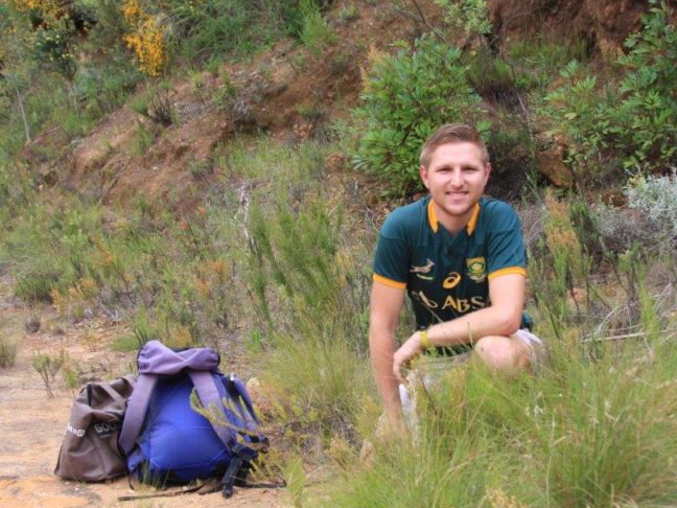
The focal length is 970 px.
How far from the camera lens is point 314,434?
4.35 m

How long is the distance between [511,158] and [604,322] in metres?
4.32

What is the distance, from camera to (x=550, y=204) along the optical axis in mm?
5431

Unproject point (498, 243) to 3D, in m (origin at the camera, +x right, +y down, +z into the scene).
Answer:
(0.60, -0.04, 3.61)

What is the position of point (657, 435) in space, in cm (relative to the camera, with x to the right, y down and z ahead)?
(84, 48, 253)

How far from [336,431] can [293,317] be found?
3.88ft

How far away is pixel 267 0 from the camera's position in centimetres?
1233

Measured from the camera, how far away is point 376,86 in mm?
7498

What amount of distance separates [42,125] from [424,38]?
1003 cm

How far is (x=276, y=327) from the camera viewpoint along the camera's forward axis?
566 centimetres

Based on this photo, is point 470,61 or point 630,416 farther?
point 470,61

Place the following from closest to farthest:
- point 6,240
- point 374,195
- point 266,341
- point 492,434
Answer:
1. point 492,434
2. point 266,341
3. point 374,195
4. point 6,240

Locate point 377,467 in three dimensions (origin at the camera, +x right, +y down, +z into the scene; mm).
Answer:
(122, 666, 2987)

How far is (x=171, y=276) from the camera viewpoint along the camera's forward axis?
781 centimetres

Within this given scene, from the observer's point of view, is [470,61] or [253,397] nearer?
[253,397]

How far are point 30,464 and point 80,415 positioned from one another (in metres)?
0.53

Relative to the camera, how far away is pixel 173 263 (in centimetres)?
880

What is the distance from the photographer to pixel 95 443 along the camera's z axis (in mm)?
4521

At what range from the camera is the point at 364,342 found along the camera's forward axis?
4809 mm

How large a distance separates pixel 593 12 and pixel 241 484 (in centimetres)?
551

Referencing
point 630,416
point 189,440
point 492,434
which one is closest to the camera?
point 630,416

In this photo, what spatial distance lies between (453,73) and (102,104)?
8.48m

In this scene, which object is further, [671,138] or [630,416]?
[671,138]
